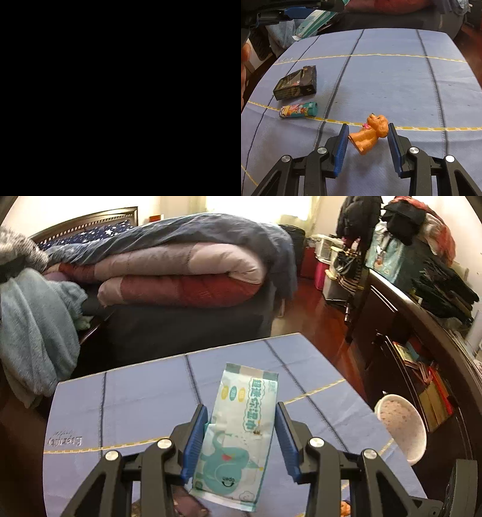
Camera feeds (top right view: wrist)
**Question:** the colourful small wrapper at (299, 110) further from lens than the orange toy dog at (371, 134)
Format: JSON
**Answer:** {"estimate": true}

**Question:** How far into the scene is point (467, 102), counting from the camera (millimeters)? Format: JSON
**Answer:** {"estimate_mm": 141}

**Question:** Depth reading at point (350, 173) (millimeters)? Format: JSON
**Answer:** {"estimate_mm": 124}

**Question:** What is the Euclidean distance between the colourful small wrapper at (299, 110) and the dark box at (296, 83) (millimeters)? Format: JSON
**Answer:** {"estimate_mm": 55}

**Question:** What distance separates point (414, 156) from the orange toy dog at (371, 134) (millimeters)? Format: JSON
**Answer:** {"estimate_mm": 47}

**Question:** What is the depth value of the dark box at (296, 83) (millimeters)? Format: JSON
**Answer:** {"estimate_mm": 203}

